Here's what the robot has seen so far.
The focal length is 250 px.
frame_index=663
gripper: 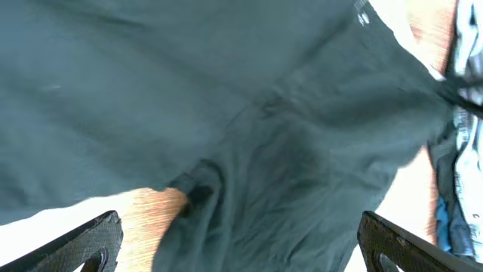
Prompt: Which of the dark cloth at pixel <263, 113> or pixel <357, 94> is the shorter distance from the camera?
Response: the dark cloth at pixel <263, 113>

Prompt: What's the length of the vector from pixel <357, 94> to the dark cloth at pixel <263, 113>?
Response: 14.6 cm

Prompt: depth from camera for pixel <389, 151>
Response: 35.8 cm

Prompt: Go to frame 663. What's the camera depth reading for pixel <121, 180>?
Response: 20.3 cm

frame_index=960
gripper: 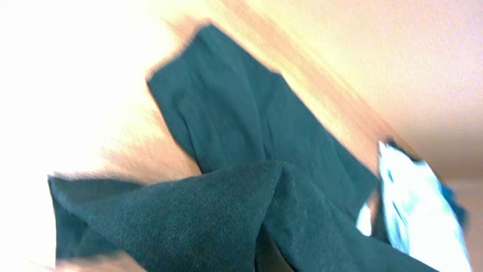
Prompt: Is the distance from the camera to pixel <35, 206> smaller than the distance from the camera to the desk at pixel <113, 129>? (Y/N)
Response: Y

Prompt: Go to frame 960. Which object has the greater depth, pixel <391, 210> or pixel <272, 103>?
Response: pixel <391, 210>

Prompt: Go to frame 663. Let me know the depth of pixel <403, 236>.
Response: 7.1 cm

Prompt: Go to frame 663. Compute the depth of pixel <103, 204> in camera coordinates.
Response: 19.9 cm

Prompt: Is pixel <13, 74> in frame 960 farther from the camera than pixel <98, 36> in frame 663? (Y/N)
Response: Y

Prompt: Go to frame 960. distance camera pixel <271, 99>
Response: 45.1 cm

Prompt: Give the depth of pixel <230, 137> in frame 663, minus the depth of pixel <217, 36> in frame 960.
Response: -18.4 cm

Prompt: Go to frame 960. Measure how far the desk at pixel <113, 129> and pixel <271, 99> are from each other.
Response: 26.9 cm

